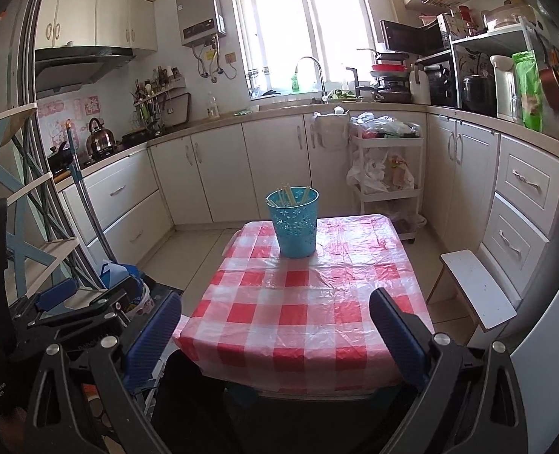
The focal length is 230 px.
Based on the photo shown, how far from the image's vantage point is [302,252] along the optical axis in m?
0.61

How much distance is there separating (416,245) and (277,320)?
1089mm

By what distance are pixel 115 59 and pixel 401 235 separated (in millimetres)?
2258

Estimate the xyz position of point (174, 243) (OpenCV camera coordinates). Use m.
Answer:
(-0.794, 0.123, 1.638)

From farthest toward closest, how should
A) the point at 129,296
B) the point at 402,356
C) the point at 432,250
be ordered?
the point at 432,250, the point at 129,296, the point at 402,356

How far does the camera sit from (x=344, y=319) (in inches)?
16.43

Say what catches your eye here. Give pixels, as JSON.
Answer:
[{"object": "white stool", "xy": [478, 288]}]

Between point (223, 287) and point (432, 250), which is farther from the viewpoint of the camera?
point (432, 250)

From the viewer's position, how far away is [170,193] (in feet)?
5.25

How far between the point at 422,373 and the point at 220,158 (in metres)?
1.50

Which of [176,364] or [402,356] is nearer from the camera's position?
[402,356]

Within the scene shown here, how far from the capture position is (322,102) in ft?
4.69

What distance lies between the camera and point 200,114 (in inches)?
68.58

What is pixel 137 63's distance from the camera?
4.825 feet

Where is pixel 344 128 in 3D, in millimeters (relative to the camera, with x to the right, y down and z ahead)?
(326, -493, 1059)

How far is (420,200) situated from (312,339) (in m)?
1.18

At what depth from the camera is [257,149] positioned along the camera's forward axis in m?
1.35

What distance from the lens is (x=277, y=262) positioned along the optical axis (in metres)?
0.61
